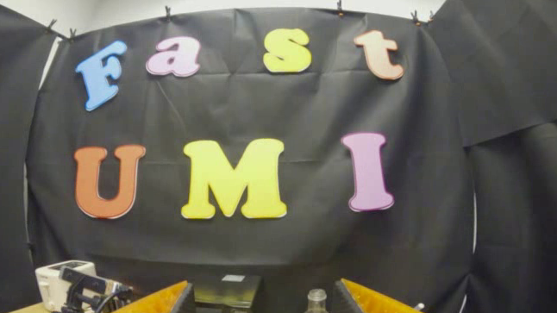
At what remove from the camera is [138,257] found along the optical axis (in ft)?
2.658

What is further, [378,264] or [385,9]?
[385,9]

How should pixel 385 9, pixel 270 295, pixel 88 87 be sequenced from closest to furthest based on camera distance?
pixel 270 295 < pixel 88 87 < pixel 385 9

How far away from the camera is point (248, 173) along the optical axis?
92.4 centimetres

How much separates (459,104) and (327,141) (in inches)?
24.13

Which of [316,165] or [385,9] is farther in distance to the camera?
[385,9]

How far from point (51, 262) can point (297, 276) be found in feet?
3.290

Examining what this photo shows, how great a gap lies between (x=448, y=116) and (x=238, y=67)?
878mm

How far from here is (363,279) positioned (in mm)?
818

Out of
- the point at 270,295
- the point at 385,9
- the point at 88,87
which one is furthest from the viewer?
the point at 385,9

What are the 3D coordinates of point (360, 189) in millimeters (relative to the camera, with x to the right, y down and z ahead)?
(280, 122, 899)

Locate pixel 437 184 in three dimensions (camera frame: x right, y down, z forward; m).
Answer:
(0.589, 0.106, 0.893)

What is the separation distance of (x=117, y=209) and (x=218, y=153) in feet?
1.444

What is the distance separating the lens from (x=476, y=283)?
0.724 m

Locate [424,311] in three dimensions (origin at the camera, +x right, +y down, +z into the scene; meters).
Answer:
(0.567, 0.639, 0.773)

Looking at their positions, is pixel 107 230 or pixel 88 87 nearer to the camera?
pixel 107 230

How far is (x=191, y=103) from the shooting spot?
0.994m

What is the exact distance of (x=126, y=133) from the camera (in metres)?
0.939

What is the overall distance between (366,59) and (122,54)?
106.2 centimetres

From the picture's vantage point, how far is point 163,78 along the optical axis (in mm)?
1015

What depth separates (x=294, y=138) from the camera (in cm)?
96.4

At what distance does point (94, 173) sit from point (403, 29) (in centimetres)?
155.4

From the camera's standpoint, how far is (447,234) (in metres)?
0.837
